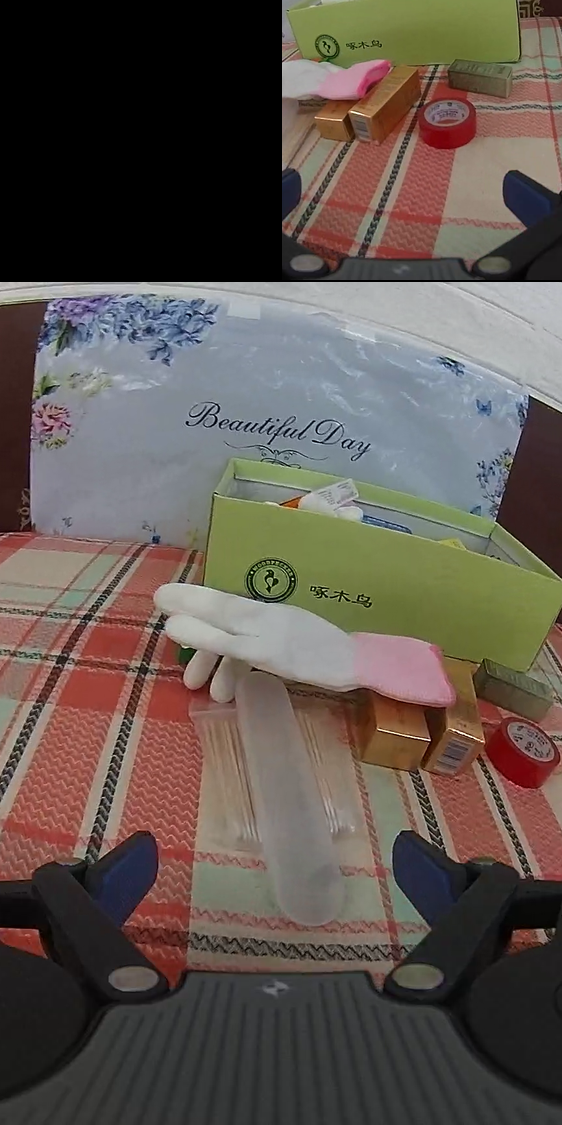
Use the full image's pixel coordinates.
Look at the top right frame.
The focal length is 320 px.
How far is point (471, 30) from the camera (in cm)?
32.6
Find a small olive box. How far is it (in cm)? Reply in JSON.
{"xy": [480, 77], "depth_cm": 29.2}
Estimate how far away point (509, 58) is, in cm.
33.0
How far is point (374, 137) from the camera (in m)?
0.260
